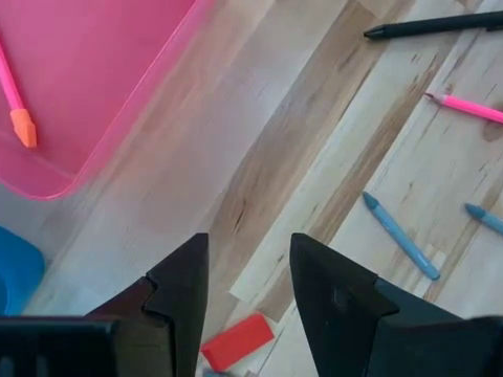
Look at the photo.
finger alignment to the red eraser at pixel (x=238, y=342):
Left by 0.1 cm; down by 12.9 cm
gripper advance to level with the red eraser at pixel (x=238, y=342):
9.4 cm
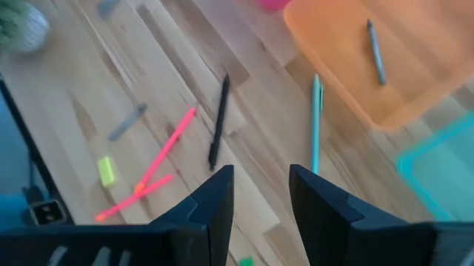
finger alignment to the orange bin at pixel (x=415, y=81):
Right by 20.8 cm; up by 1.2 cm
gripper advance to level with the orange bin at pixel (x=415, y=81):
21.0 cm
